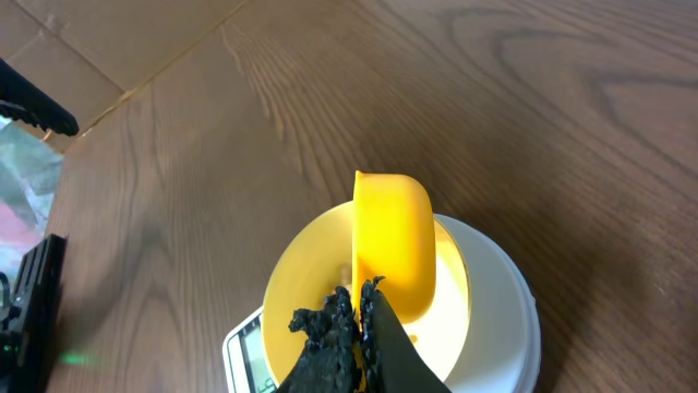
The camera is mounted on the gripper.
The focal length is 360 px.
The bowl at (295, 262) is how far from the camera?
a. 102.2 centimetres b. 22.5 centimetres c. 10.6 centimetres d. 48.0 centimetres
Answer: b
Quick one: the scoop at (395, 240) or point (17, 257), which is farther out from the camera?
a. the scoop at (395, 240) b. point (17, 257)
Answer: b
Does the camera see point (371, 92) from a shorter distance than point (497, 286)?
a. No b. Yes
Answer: a
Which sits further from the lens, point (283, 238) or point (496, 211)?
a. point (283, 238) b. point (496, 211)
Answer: a
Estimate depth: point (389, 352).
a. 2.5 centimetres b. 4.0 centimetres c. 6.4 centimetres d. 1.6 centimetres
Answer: c
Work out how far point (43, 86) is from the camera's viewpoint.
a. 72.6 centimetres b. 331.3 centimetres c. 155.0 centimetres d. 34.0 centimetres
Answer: a
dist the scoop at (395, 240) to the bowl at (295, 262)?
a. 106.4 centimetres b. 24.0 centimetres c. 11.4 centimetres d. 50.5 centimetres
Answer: c
